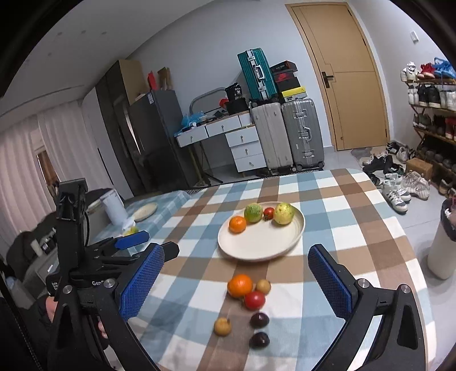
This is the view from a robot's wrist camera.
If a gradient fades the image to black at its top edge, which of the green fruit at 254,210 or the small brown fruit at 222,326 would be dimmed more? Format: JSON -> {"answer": "the green fruit"}
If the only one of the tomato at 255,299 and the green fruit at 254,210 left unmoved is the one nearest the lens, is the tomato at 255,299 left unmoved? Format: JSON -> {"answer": "yes"}
